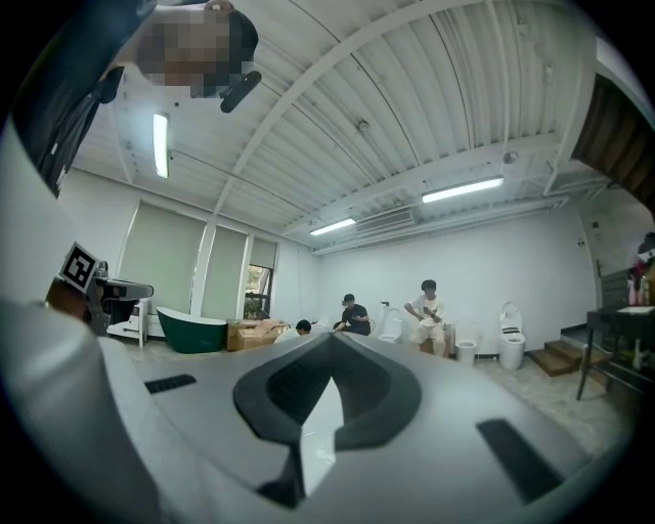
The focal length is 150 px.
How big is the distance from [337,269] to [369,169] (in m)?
3.019

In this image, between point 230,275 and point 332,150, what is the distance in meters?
3.230

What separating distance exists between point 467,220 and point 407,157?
5.643 ft

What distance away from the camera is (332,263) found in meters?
4.708

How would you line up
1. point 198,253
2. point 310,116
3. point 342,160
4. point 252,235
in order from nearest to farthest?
point 310,116 < point 342,160 < point 198,253 < point 252,235

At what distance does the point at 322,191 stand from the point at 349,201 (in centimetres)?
49.2

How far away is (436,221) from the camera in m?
2.576

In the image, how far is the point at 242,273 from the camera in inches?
132.07

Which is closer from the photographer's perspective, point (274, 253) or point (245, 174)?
point (245, 174)

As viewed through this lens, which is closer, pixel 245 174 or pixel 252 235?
pixel 245 174

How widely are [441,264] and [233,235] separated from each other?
15.241ft

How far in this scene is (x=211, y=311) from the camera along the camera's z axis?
271.9 cm

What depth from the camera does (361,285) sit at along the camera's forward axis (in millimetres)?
3874

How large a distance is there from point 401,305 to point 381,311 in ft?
1.575

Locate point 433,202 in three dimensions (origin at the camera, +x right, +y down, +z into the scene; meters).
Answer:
(1.945, -1.060, 2.488)

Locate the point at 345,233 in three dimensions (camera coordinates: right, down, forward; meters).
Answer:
(0.426, -0.670, 4.123)

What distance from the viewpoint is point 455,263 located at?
8.248 feet

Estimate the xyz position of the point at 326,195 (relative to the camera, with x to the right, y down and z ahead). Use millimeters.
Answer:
(-48, -1133, 2678)

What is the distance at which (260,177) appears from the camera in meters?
2.219

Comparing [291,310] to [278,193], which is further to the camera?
[291,310]

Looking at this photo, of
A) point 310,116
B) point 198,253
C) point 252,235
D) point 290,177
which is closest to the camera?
point 310,116

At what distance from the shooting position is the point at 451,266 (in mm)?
2557

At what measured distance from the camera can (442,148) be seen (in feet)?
4.699
